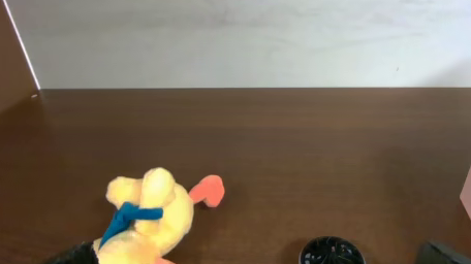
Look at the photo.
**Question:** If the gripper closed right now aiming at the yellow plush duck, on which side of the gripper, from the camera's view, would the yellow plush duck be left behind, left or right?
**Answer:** left

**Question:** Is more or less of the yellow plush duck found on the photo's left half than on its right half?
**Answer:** more

